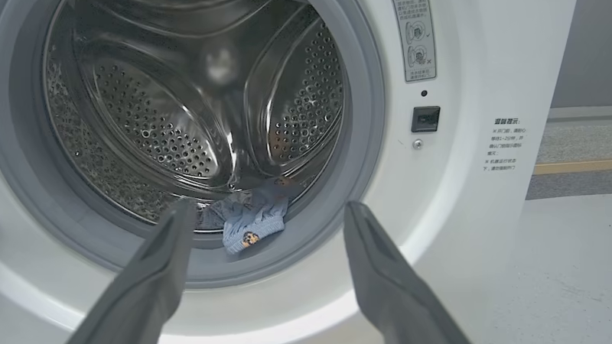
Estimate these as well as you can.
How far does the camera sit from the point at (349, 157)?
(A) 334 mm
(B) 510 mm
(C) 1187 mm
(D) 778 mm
A
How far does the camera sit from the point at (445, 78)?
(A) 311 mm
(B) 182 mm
A
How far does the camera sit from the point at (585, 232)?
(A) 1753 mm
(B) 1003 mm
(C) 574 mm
B
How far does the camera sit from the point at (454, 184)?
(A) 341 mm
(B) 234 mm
A
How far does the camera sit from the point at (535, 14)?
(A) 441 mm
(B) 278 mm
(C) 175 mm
B
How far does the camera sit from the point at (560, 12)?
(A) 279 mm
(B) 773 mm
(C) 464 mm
A
